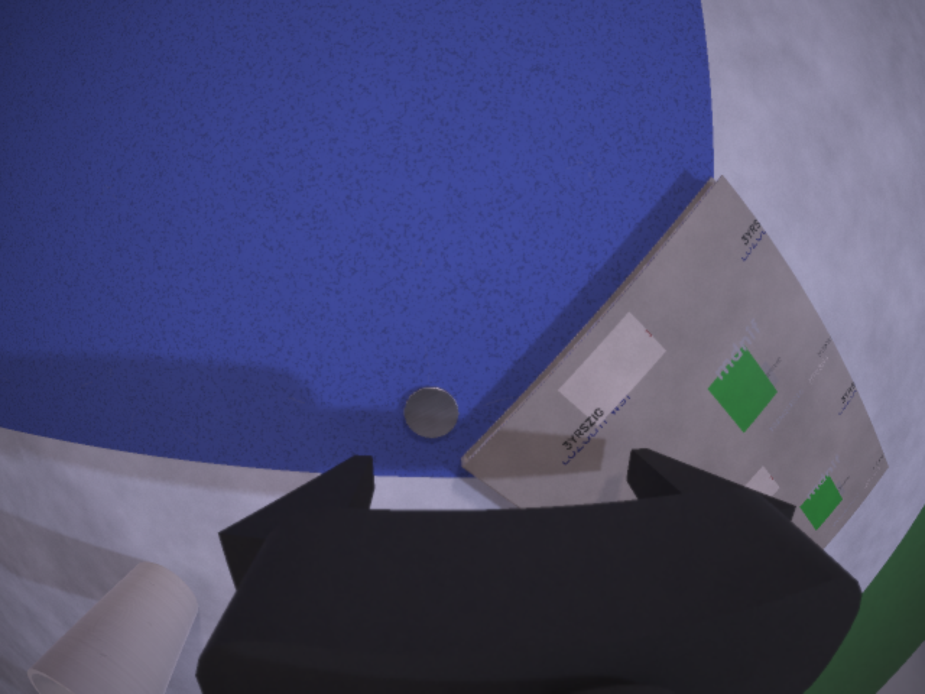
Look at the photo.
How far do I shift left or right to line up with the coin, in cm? With respect to the gripper tips, the lateral displacement of the coin is 2.8 cm left.
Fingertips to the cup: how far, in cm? The cup is located 20.3 cm from the end effector's fingertips.
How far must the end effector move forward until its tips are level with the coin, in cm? Counting only the direction the gripper points, the coin is ahead of the jaw tips by 1.5 cm.
